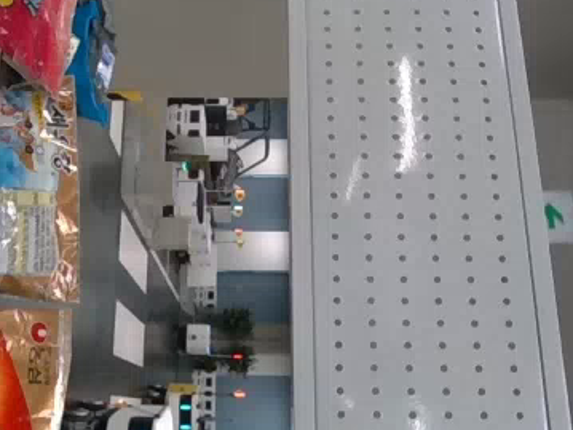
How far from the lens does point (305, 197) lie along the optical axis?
1.595 feet

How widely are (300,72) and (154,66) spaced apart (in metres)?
1.979

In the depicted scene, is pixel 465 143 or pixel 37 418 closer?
pixel 37 418

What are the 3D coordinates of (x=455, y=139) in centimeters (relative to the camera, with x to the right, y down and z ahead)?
(13.0, -5.9, 50.8)

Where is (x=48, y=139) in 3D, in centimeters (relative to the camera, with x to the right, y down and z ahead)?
(-17.1, -5.4, 43.5)

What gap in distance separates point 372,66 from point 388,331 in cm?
21.2

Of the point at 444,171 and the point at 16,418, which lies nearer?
the point at 16,418

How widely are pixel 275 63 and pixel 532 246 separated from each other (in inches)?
78.32

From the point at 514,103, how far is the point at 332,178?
156 millimetres

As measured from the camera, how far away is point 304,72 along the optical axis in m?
0.515

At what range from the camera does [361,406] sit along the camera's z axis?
44.8 centimetres

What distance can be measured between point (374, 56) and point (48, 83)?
0.848 feet

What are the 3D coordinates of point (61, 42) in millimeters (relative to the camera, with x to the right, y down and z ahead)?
(-169, -130, 456)

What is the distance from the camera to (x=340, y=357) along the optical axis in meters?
0.456

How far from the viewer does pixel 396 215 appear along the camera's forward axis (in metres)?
0.489

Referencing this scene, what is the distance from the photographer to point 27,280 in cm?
42.4

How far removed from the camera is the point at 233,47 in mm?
2266

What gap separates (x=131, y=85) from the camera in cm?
248.5

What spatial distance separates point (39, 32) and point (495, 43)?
0.356m

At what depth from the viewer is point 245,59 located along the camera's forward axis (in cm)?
234.3

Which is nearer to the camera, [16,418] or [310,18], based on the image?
[16,418]
